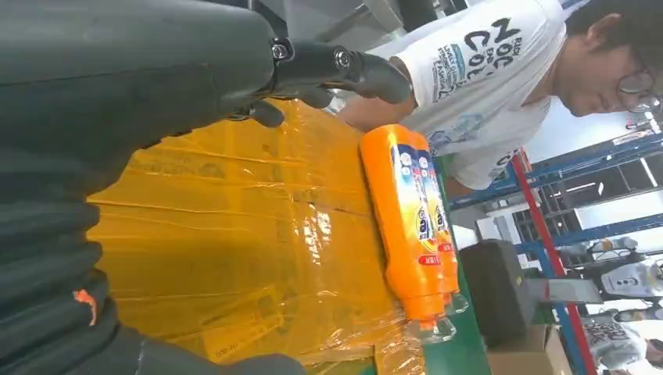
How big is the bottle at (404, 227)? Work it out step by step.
True size ≈ 29.6 cm
Endpoints: (383, 126), (429, 342)
Apparent size = √((429 − 383)² + (342 − 126)²) = 221 px
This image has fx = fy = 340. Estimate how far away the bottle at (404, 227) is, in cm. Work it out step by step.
Distance = focal length × true size / apparent size = 340 × 29.6 / 221 = 45.5 cm
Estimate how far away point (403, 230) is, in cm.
44.4
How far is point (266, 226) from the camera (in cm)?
30.6
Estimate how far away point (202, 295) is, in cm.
23.5
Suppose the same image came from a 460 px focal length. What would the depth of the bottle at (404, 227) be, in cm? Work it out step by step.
Distance = focal length × true size / apparent size = 460 × 29.6 / 221 = 61.6 cm
